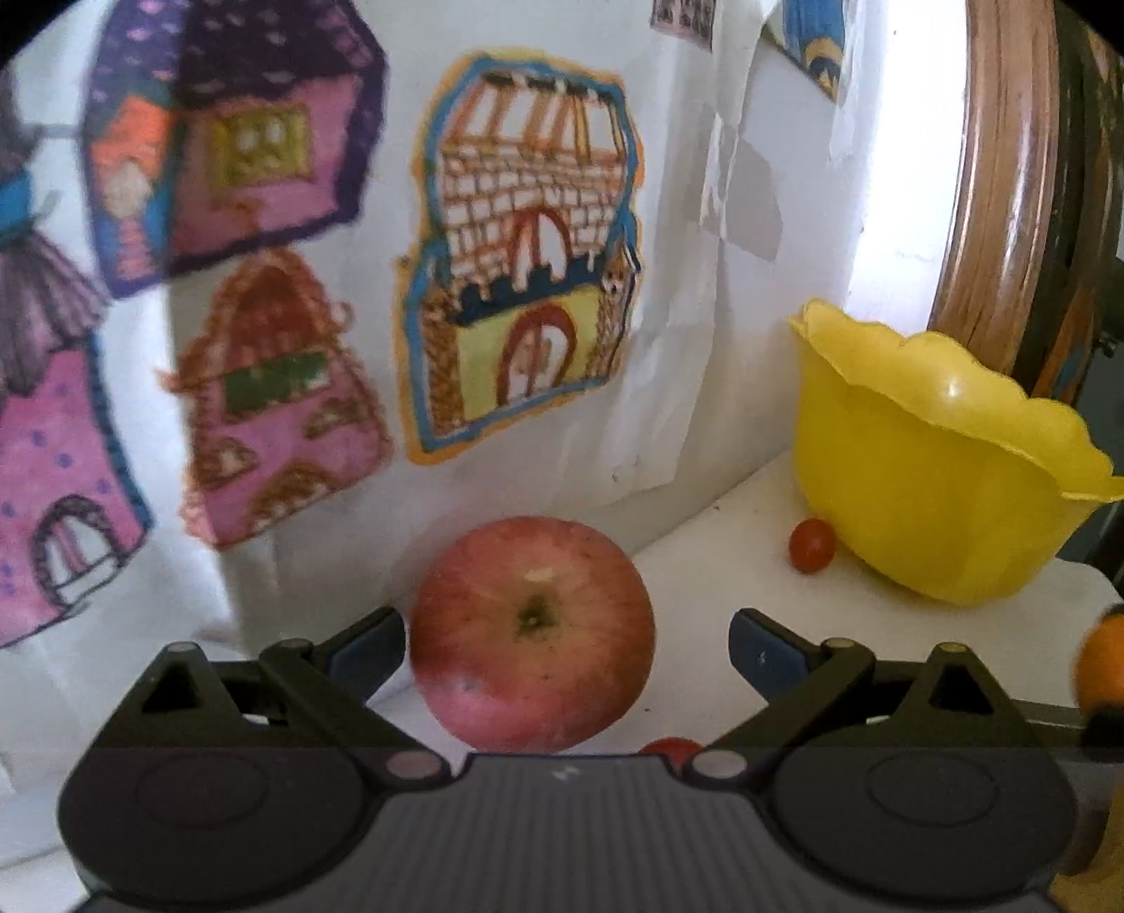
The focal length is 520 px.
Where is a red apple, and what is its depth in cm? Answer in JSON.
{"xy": [532, 633], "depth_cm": 12.1}
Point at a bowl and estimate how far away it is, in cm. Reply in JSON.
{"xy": [937, 480], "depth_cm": 16.2}
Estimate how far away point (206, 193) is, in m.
0.060
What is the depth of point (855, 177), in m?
0.258
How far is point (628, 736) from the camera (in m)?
0.152
